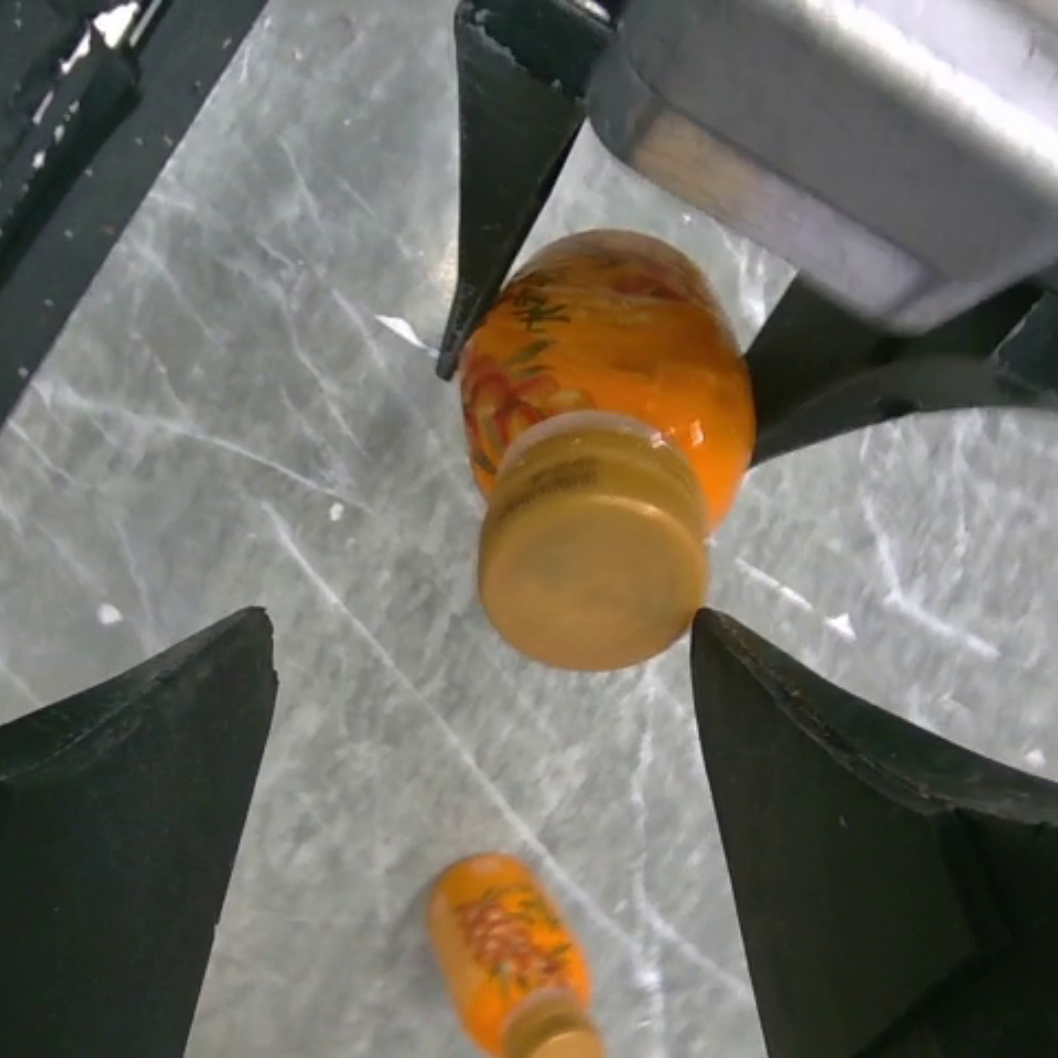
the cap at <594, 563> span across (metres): 0.036
